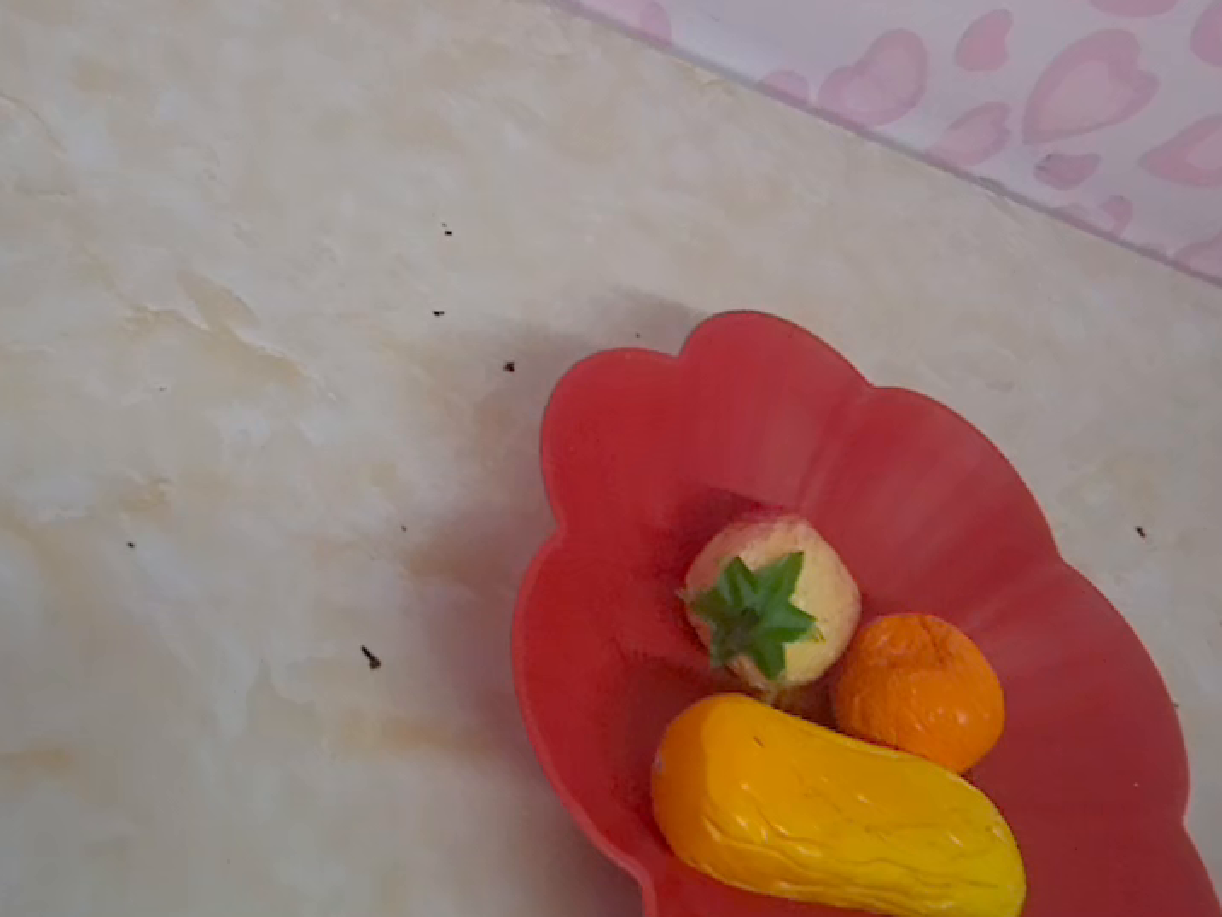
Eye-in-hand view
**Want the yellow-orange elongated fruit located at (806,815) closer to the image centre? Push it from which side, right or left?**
right

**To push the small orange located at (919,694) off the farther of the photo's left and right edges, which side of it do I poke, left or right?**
right

